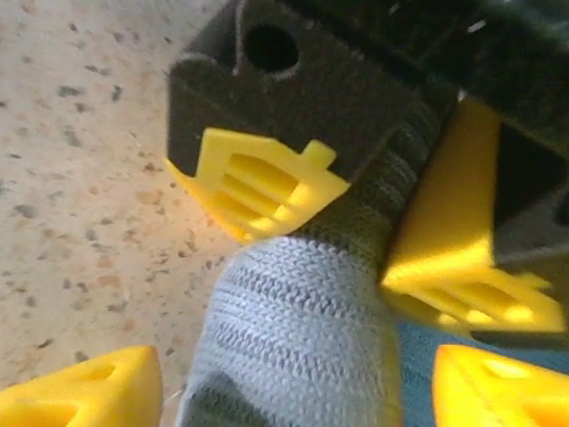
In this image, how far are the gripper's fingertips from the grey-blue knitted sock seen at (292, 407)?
0.8 cm
